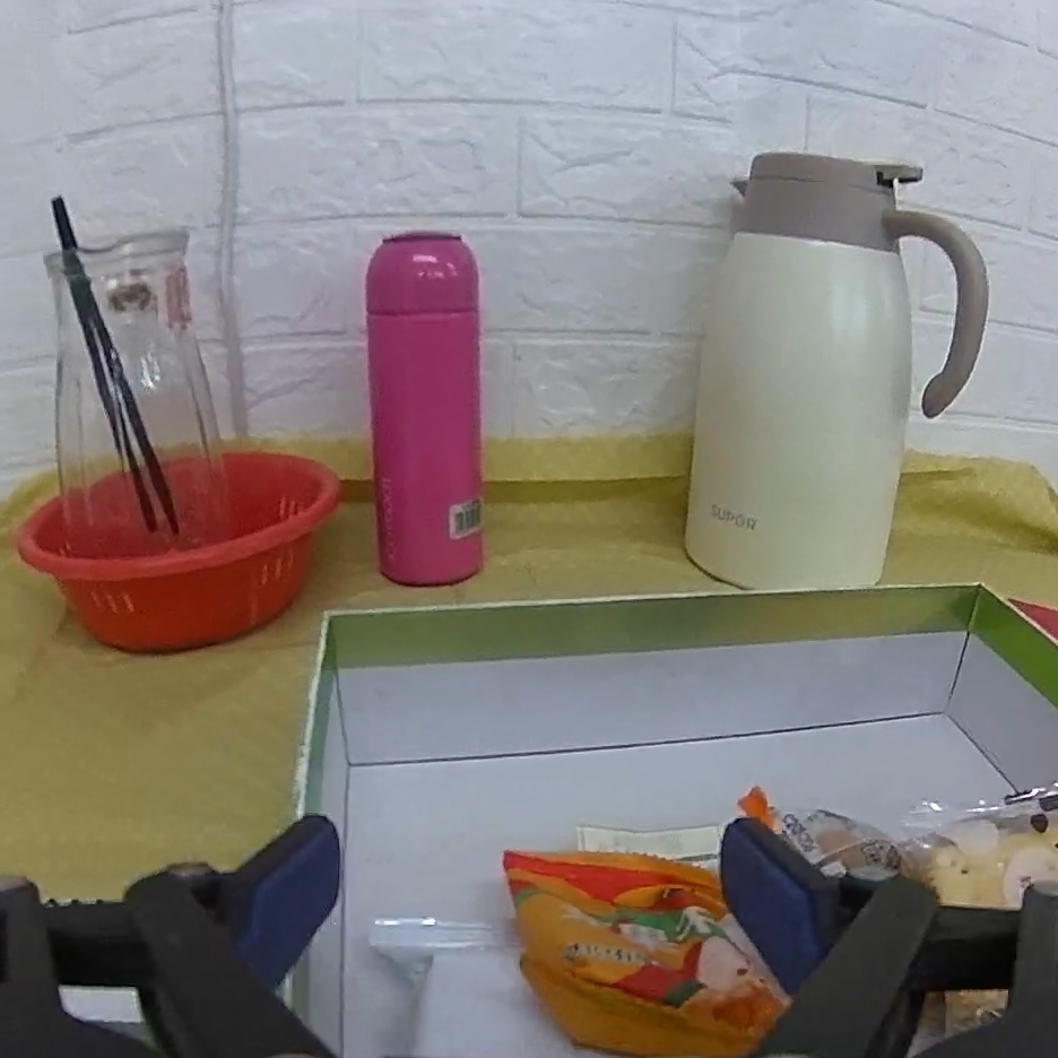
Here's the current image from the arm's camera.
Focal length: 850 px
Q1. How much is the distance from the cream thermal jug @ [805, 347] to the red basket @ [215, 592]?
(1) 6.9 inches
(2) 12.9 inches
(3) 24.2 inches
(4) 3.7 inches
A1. 2

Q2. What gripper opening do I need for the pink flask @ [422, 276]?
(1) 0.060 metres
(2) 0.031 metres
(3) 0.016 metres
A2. 1

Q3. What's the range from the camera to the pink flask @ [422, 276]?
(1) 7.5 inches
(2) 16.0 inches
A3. 2

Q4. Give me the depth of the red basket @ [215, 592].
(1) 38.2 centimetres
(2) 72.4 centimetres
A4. 1

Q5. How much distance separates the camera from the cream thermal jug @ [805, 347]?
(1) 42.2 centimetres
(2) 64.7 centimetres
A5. 1

